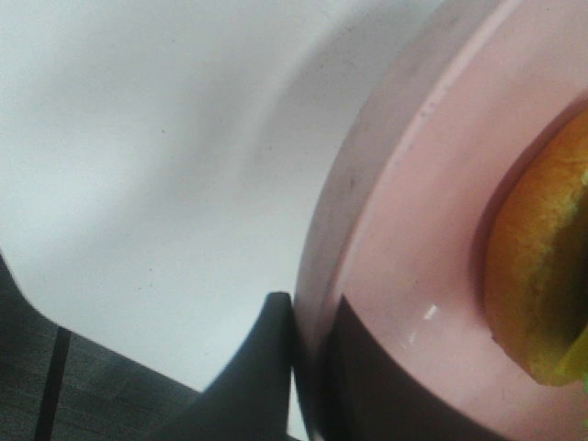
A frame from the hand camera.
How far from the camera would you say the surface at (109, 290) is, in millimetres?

The surface at (109, 290) sits about 208mm away.

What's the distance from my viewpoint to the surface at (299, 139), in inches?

Maybe 8.8in.

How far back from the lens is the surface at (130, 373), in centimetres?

103.6cm, roughly.

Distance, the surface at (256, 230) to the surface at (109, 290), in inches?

Around 2.9in, point to point.

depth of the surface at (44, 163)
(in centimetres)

It's 17.6cm away.

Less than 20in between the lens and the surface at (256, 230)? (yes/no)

Yes.

